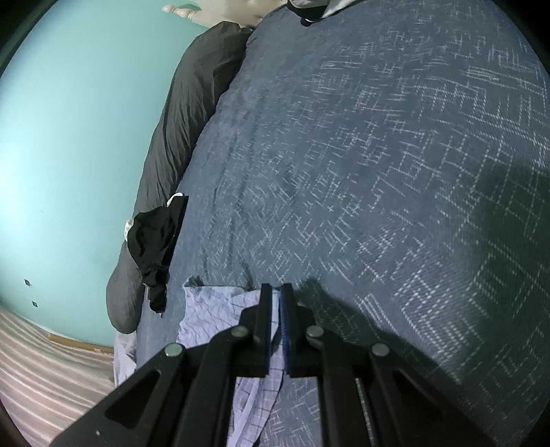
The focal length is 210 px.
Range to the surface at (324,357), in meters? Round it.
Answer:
~0.06 meters
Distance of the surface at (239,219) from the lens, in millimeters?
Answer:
~241 millimeters
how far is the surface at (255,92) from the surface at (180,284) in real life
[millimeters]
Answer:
~409 millimeters
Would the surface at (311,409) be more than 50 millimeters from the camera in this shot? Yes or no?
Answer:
yes
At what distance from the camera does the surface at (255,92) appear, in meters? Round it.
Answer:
~0.34 meters
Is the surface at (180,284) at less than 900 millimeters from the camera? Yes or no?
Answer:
yes
